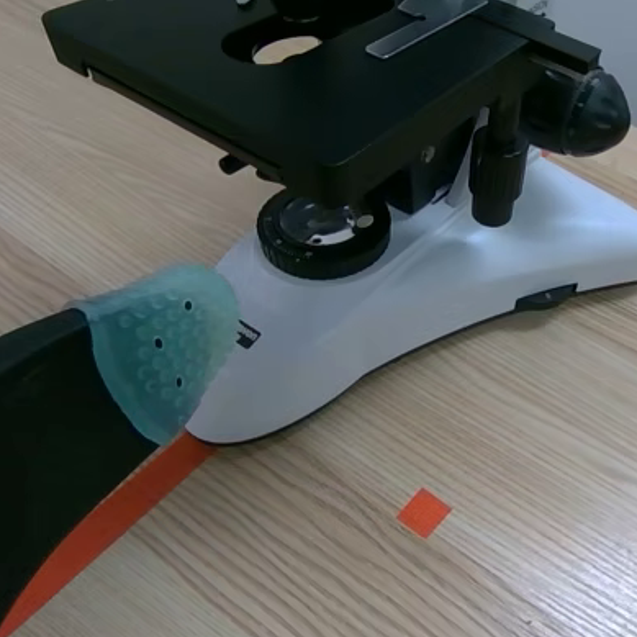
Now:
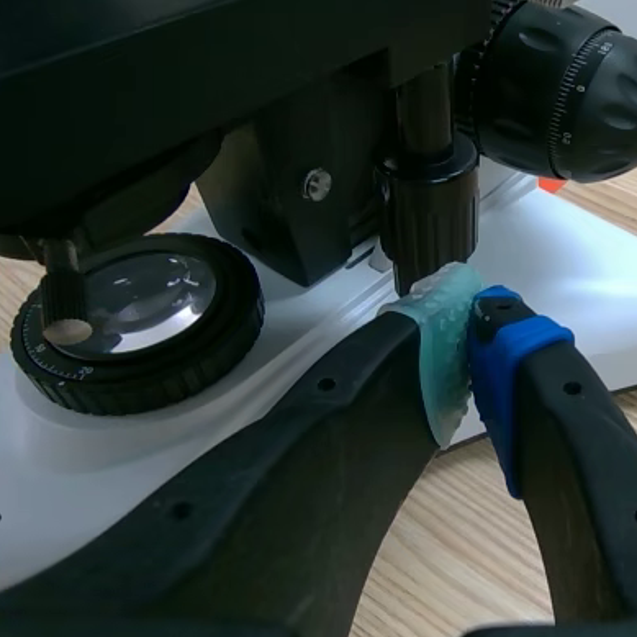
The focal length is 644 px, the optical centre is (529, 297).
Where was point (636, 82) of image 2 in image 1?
[612, 102]
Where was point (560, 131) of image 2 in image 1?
[568, 128]
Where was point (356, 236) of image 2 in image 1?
[436, 184]
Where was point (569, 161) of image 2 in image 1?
[571, 145]
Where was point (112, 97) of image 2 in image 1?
[419, 124]
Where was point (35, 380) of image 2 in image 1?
[277, 259]
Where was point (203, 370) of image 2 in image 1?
[367, 257]
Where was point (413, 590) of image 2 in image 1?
[469, 399]
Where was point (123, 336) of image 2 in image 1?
[322, 237]
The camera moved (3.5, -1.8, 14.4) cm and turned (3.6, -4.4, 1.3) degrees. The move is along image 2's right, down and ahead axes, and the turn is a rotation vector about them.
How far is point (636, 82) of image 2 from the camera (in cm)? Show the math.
Same point in image 1: (612, 102)
Lens distortion: small
Corrected for the turn = (612, 102) rotated by (-3.6, 4.4, -1.3) degrees = (657, 141)
Shift in y = 141 - 82 = 59 px
Pixels from centre = 141 - 297 = -156 px
Depth = (focal length * move down - pixels from centre * move ahead) / shift = (644 * (-1.8) - (-156) * 14.4) / 59 = (-1159.2 - (-2246.4)) / 59 = 1087.2 / 59 = 18.4 cm
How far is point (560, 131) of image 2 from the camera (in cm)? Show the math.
Same point in image 1: (568, 128)
Lens distortion: small
Corrected for the turn = (568, 128) rotated by (-3.6, 4.4, -1.3) degrees = (614, 168)
Shift in x = 614 - 560 = 54 px
Pixels from centre = 614 - 529 = 85 px
Depth = (focal length * move right - pixels from centre * move ahead) / shift = (644 * 3.5 - 85 * 14.4) / 54 = (2254 - 1224) / 54 = 1030 / 54 = 19.1 cm
